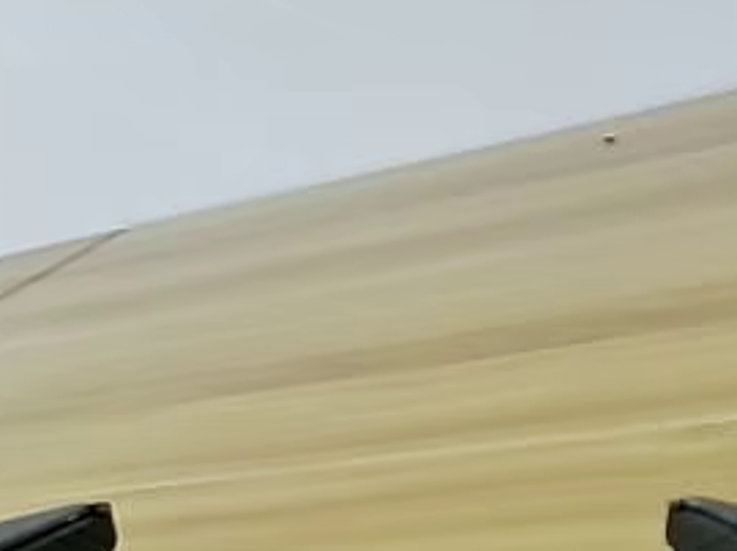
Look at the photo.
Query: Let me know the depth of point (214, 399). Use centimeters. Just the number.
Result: 33.1
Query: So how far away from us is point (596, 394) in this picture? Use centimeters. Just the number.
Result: 26.1
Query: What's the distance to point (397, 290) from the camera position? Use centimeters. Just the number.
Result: 40.1
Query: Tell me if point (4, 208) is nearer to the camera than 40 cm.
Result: No.
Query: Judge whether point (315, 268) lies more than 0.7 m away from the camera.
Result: No.
